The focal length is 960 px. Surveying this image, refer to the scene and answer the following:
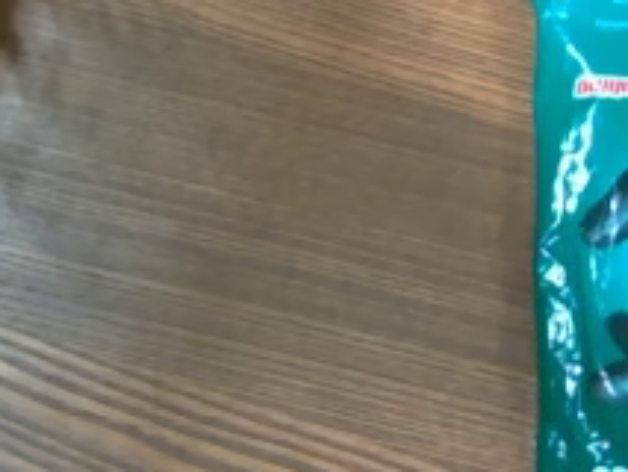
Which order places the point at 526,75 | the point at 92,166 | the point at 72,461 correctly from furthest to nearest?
the point at 526,75, the point at 92,166, the point at 72,461

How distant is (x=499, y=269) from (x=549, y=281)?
0.059 feet

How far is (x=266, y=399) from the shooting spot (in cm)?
30.5

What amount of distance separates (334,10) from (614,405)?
0.537 ft

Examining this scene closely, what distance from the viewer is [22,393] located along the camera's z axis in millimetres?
299

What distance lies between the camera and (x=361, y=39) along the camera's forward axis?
34.3 cm

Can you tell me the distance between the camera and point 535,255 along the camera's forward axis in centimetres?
31.8

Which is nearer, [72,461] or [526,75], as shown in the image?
[72,461]

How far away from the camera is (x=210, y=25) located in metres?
0.340

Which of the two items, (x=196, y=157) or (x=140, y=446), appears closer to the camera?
(x=140, y=446)

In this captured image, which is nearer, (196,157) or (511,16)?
(196,157)

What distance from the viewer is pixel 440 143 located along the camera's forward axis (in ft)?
1.096

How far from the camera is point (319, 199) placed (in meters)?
0.325

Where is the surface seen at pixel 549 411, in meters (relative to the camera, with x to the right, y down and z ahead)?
(0.072, 0.053, 0.302)

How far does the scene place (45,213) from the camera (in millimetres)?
316

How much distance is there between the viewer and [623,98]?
1.057ft

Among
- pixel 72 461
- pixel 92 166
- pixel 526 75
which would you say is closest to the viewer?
pixel 72 461

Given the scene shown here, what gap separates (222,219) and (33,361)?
76 mm

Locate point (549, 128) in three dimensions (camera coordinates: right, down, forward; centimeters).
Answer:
(7.8, -3.6, 32.5)

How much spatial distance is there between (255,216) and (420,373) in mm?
74

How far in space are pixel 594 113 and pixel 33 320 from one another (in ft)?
0.641

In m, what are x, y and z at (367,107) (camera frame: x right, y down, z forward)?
(0.018, -0.045, 0.336)

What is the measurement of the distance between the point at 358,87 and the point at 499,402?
11.7cm
